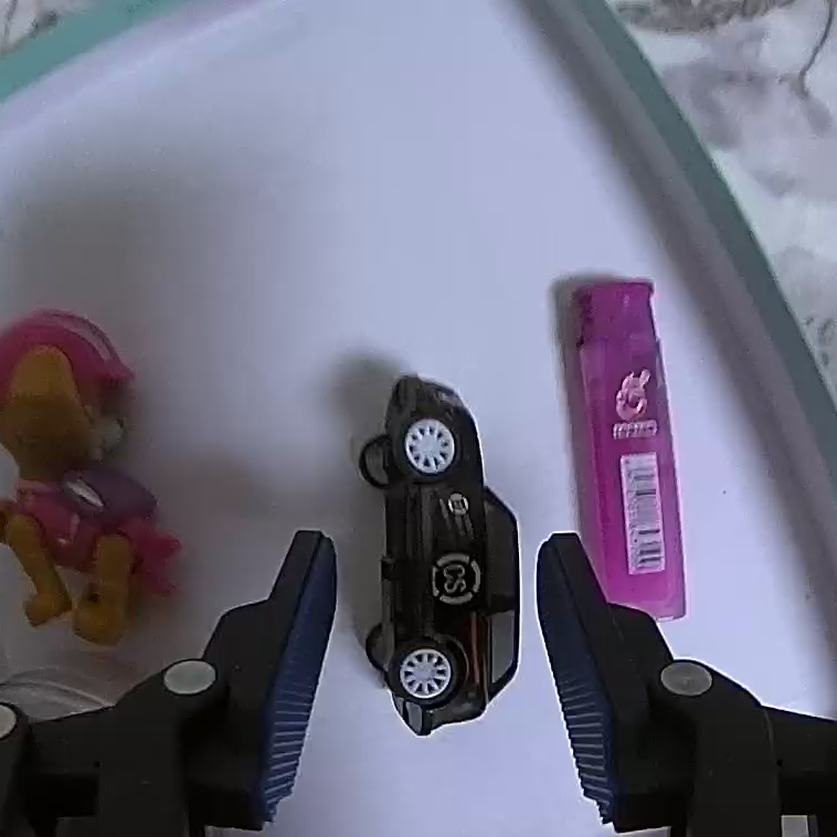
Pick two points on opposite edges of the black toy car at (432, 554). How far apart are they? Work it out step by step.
True span ≈ 2.6 cm
Opposite edges: (383, 556), (517, 551)
Span in pixels = sqrt((517 - 383)^2 + (556 - 551)^2) = 134 px
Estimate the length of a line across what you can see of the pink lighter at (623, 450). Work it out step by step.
True span ≈ 2.1 cm
Opposite edges: (580, 455), (672, 446)
Span in pixels = sqrt((672 - 580)^2 + (455 - 446)^2) = 92 px
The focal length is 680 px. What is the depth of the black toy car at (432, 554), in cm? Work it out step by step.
Depth = focal length * true span / span in pixels = 680 * 2.6 / 134 = 13.2 cm
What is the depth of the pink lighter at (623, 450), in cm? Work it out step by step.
Depth = focal length * true span / span in pixels = 680 * 2.1 / 92 = 15.5 cm
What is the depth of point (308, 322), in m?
0.17
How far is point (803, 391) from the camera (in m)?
0.14
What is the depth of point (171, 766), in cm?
6.2
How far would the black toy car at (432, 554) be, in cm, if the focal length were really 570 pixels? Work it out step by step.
Depth = focal length * true span / span in pixels = 570 * 2.6 / 134 = 11.1 cm
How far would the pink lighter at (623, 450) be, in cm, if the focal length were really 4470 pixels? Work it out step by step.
Depth = focal length * true span / span in pixels = 4470 * 2.1 / 92 = 102.0 cm
